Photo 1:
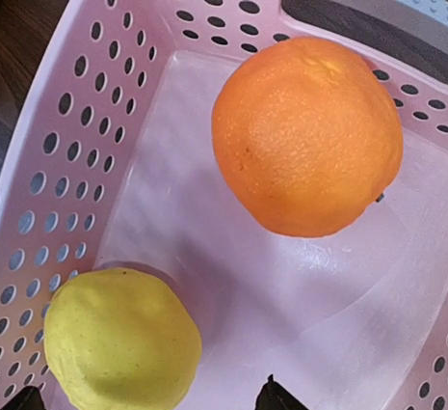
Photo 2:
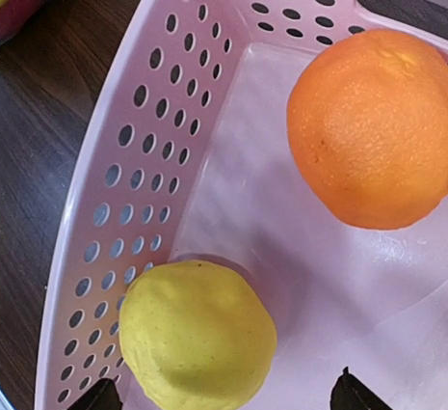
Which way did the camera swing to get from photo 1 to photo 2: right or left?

Left

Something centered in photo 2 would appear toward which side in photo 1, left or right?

Left

